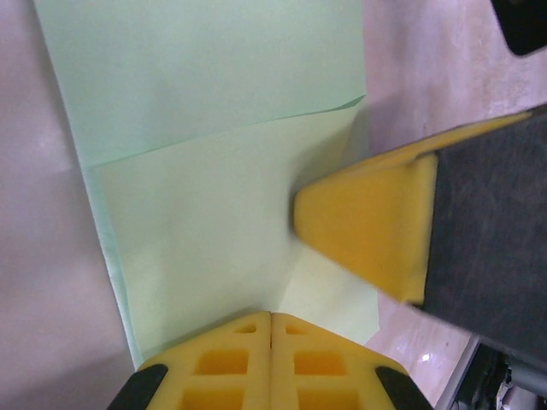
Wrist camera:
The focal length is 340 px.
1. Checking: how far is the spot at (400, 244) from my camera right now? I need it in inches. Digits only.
3.0
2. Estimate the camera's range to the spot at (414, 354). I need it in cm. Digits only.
18.1
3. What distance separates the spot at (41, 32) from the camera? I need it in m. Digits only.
0.054
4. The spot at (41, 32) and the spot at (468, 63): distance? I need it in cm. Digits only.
21.3
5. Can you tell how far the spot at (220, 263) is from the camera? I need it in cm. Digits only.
8.5
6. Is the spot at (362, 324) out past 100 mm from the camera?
Yes.
